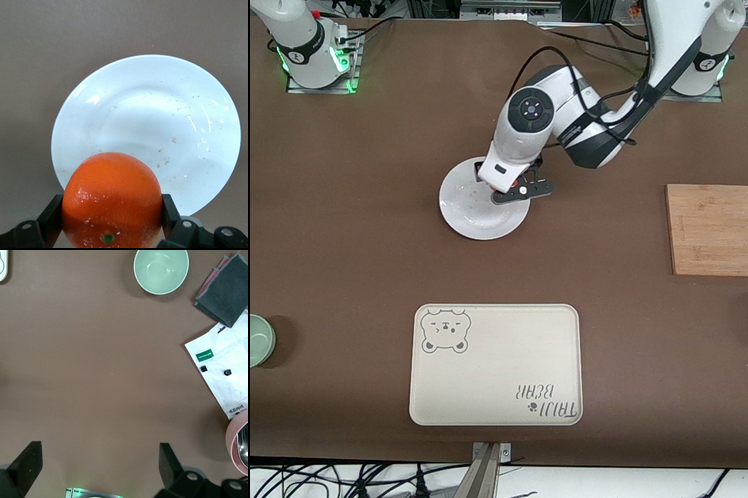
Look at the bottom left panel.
How far back is the spot at pixel (153,429) relative to the spot at pixel (141,299), as seen by the camera? Report lengths in cm. No need to be exact. Digits only. -> 9
What's the distance from my viewpoint to the pink bowl at (233,434)? Report lengths in cm. No need to be exact. Digits only. -> 52
Is the camera more than 100 cm away from the spot at pixel (0,331)? -> nope
What depth would a depth sensor at the camera report for the spot at pixel (10,283)? Report lengths in cm. No need to be exact. Digits only. -> 49
So how far away from us is the spot at pixel (237,425) in this picture? Report lengths in cm. No need to be exact. Digits only. -> 53
So how far away from us is the spot at pixel (55,333) in this picture? Report lengths in cm. No need to be exact. Digits only. -> 53
what's the real distance the spot at pixel (127,395) to the spot at pixel (141,299)
Report lengths in cm. No need to be exact. Digits only. -> 26
The spot at pixel (127,395) is how far from the camera? Report lengths in cm. No need to be exact. Digits only. -> 57
